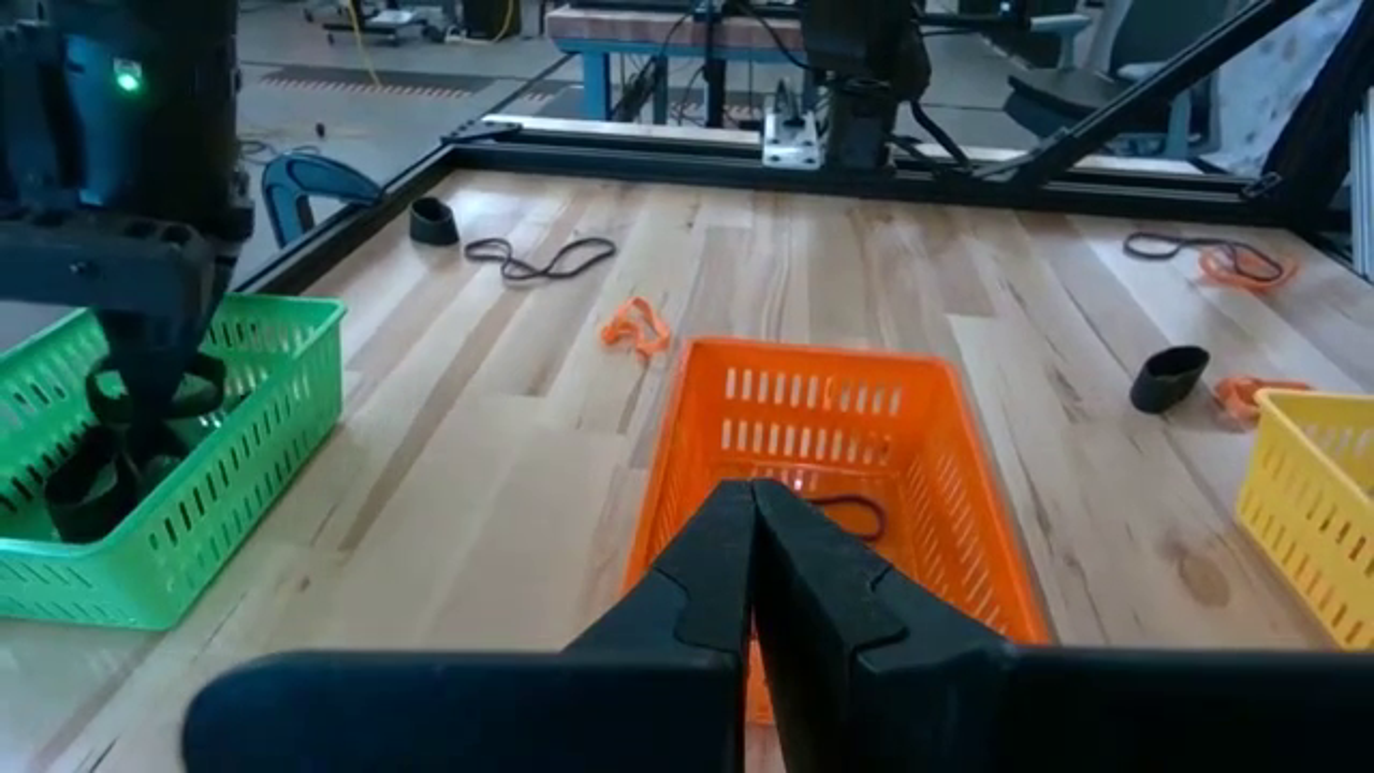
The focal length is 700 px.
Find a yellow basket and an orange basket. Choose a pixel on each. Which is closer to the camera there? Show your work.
Yellow basket: pixel (1304, 507), depth ≈ 25.3 cm
Orange basket: pixel (838, 421), depth ≈ 30.3 cm
Compare the depths: 25.3 < 30.3
Closer: yellow basket
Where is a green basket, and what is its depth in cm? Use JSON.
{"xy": [125, 580], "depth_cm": 21.4}
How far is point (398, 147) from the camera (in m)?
3.314
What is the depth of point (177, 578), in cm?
23.5
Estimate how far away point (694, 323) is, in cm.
42.3
